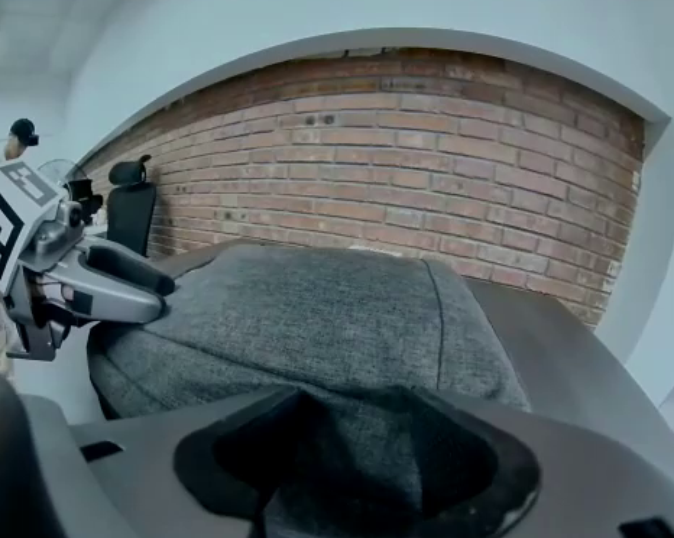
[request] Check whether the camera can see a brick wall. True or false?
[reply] True
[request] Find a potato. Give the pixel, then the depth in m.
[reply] Can't see any potato
